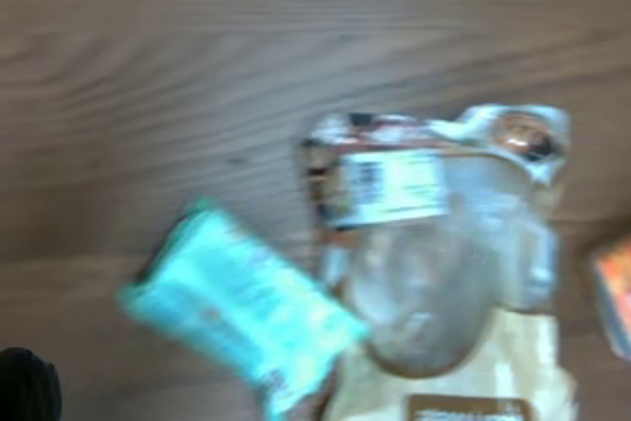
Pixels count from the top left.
fingertips to the green packet under 500 mm? Reply YES or NO. YES
